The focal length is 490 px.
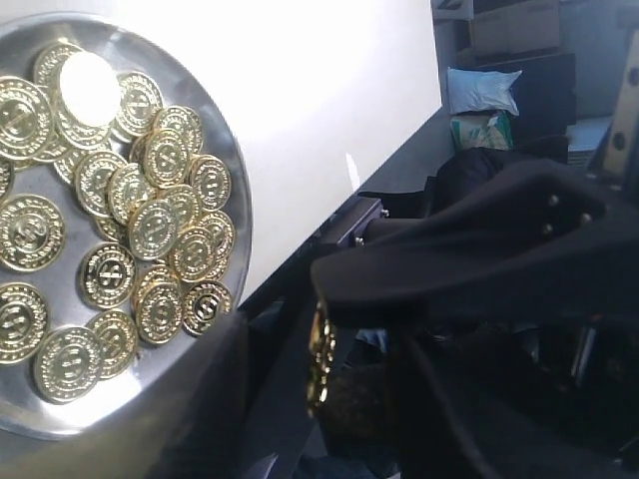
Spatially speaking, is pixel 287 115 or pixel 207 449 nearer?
pixel 207 449

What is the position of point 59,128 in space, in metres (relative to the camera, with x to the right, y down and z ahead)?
(-0.119, -0.041, 0.229)

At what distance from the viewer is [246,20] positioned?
0.361 meters

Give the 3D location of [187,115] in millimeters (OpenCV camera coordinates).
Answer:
(-78, -61, 296)

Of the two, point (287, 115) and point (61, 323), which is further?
point (287, 115)

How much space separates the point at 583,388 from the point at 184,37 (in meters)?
0.279

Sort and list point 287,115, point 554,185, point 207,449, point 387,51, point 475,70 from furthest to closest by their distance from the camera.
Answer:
point 475,70
point 387,51
point 287,115
point 554,185
point 207,449

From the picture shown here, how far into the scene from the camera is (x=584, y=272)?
11.5cm

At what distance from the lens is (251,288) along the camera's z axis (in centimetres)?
36.6

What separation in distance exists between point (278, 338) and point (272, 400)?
4.8 centimetres

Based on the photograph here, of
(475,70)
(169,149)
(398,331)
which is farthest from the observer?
(475,70)

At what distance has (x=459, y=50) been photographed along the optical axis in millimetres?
3434

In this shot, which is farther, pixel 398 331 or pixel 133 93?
pixel 133 93

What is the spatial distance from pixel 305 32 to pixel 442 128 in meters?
2.969

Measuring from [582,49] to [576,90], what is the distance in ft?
0.841

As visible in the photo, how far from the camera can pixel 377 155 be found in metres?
0.580

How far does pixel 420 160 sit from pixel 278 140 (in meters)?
2.557

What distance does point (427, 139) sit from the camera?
9.748ft

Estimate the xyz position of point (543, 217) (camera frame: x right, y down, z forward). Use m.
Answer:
(0.065, 0.000, 0.142)

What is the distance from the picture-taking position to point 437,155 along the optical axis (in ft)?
10.299

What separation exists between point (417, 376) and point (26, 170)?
0.200m

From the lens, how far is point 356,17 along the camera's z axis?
530mm

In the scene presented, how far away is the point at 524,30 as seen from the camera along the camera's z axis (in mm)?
3252
